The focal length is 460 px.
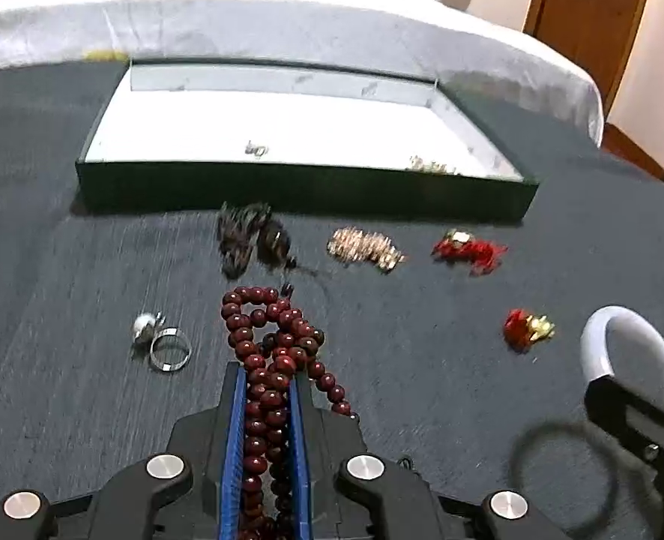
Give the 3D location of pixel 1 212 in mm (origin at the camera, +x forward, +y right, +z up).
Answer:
(242, -213, 38)

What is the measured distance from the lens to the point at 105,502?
0.058m

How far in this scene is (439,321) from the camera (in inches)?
9.81

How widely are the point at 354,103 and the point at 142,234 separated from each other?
0.946 ft

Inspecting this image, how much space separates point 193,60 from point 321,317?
0.312 meters

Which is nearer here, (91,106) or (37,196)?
(37,196)

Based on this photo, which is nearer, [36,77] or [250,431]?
[250,431]

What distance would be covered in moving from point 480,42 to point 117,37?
0.541 meters

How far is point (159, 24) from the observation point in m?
0.547

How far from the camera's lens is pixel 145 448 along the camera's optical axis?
0.534ft

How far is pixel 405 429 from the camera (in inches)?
7.68

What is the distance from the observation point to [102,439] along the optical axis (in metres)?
0.160

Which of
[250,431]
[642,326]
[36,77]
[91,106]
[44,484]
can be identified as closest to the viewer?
[250,431]

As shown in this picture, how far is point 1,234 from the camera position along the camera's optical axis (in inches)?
8.99

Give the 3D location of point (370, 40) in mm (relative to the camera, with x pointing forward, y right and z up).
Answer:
(608, 64, 329)

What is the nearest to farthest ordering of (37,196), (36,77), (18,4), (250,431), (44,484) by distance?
(250,431) < (44,484) < (37,196) < (36,77) < (18,4)

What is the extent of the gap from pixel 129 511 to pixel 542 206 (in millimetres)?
399

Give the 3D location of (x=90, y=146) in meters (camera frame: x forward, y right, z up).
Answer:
(0.268, -0.158, 0.082)

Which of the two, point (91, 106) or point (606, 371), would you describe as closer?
point (606, 371)

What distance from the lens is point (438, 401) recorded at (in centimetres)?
20.9

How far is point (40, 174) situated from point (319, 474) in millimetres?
307

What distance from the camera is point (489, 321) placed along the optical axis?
0.843 ft

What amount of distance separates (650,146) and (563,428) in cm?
276.9
